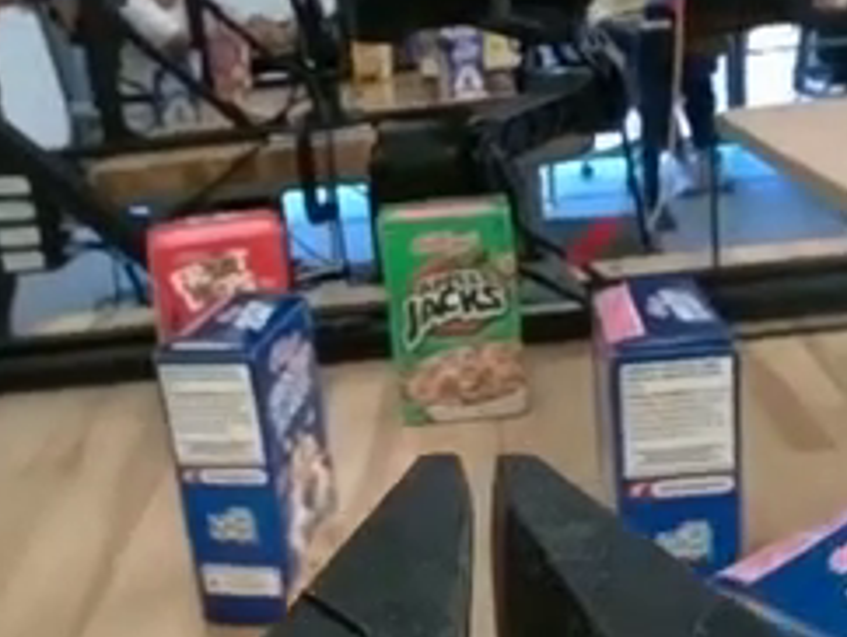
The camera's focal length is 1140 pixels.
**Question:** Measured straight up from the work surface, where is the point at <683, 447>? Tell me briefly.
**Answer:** Its height is 6.1 centimeters.

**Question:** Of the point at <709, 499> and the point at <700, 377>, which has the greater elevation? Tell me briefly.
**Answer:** It's the point at <700, 377>.

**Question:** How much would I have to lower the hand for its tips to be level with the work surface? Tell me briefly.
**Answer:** The drop is 19.3 centimeters.

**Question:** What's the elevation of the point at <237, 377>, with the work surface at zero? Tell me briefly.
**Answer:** It's 8.8 centimeters up.

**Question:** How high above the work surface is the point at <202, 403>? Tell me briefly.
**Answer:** It's 7.9 centimeters up.

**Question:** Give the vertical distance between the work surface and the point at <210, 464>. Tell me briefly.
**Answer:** It's 5.4 centimeters up.

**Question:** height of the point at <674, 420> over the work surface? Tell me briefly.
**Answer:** It's 7.1 centimeters up.

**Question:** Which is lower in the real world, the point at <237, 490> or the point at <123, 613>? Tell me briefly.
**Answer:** The point at <123, 613> is lower.

